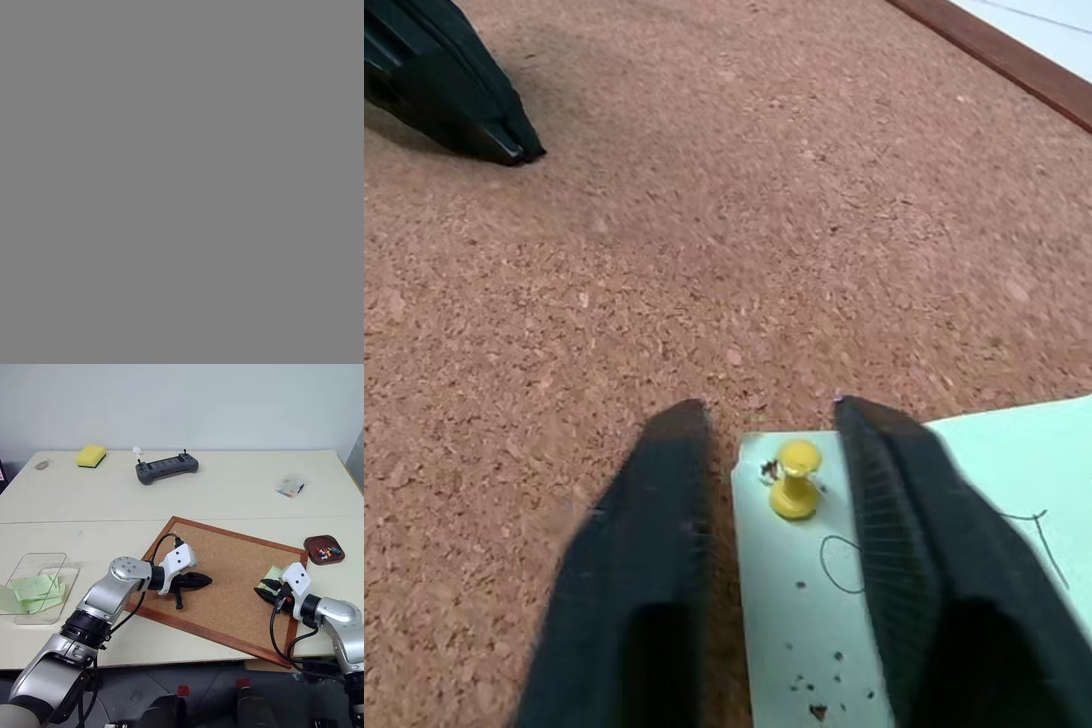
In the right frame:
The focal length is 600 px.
What's the distance to the yellow pushpin seen at (796, 477) from the camera position? (Unit: metres)
Answer:
0.09 metres
Estimate the camera's range to the spot at pixel (680, 77). (Unit: metres)
Answer:
0.19 metres
Note to self: check how much farther the spot at pixel (930, 93) is from the camera than the spot at pixel (1077, 468). (Unit: metres)
Answer:
0.08 metres
Camera distance of the spot at pixel (425, 339)? (Unit: metres)
Answer:
0.12 metres
